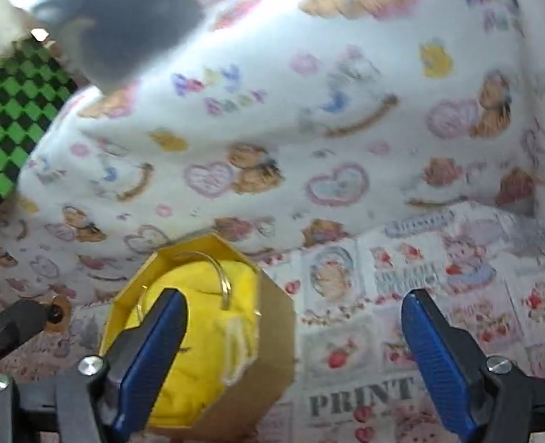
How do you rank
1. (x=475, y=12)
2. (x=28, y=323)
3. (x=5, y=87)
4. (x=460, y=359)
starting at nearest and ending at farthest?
(x=460, y=359), (x=475, y=12), (x=28, y=323), (x=5, y=87)

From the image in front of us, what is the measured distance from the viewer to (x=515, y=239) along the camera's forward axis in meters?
0.17

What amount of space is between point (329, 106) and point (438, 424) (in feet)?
0.49

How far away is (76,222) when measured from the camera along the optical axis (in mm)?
219

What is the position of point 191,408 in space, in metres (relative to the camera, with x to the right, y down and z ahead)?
(-0.044, 0.099, 0.166)

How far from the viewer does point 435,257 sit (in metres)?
0.18

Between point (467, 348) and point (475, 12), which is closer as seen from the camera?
point (467, 348)

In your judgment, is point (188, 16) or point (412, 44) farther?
point (188, 16)

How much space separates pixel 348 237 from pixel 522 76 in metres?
0.14

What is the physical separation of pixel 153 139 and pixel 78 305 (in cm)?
23.9

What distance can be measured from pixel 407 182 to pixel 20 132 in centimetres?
25.6

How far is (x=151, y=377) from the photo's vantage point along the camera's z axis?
0.08 metres

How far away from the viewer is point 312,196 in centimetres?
20.1

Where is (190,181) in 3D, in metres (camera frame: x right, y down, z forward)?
(-0.046, -0.022, 0.194)

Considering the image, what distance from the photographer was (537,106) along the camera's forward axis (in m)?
0.13

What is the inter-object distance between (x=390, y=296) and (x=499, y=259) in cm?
6.5

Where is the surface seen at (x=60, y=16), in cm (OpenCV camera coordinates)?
(-10.8, -9.9, 13.1)

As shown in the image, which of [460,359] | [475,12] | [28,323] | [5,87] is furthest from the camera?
[5,87]

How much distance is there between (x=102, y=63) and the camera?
157 millimetres

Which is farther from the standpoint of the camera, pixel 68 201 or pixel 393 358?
pixel 68 201

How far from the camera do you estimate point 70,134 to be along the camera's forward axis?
0.17m

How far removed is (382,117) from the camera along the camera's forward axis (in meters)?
0.15

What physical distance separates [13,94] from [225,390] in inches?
9.32
